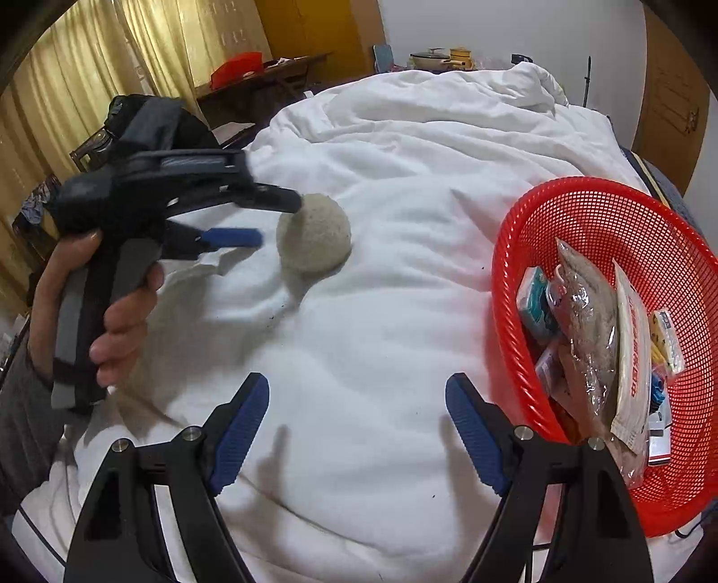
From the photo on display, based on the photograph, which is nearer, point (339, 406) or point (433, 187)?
point (339, 406)

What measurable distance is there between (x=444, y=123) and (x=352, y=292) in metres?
0.446

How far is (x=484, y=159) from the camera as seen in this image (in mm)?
314

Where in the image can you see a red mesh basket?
(584, 202)

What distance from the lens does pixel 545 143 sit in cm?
34.5

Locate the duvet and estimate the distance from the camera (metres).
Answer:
[404,314], 0.183 metres

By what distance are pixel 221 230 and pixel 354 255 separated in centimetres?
12.1

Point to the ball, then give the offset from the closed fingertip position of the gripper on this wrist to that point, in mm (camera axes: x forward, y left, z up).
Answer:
(314,240), offset (77, 34, 83)

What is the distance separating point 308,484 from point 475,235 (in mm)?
231

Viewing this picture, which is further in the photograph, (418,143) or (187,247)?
(418,143)

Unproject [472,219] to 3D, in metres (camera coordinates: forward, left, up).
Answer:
(0.234, -0.106, 0.076)

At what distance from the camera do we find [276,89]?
1.390 m

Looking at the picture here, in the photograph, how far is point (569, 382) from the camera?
0.485 ft

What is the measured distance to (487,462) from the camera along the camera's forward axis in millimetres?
70

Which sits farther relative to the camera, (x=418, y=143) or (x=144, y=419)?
(x=418, y=143)

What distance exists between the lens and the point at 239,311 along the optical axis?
0.222 metres

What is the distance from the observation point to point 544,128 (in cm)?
36.9

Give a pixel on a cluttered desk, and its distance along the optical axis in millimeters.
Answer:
(269, 76), 1249 millimeters

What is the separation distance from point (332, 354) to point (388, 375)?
0.131ft

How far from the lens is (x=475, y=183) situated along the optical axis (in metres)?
0.252

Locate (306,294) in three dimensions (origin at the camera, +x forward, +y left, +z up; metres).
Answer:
(0.216, 0.041, 0.006)
